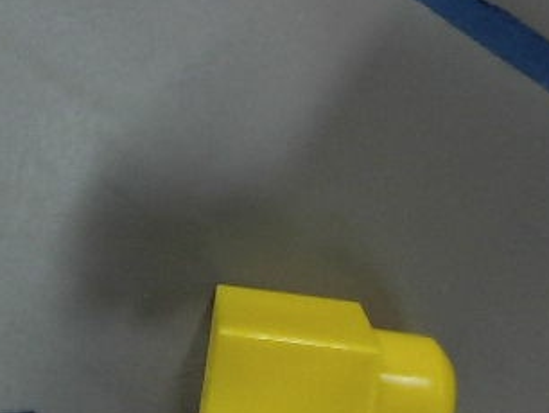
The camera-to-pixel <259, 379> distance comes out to 18.6 cm.
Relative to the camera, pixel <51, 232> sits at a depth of 20.7 cm.
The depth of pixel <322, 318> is 19.7 cm.
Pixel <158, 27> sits 19.8 cm from the camera.
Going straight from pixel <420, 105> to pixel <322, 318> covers 5.7 cm.
